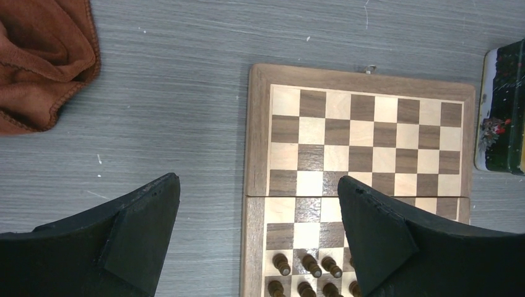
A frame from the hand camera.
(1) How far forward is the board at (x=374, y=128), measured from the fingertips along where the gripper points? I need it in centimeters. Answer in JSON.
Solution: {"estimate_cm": 14}
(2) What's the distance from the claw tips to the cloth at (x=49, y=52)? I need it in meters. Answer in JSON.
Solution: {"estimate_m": 0.26}
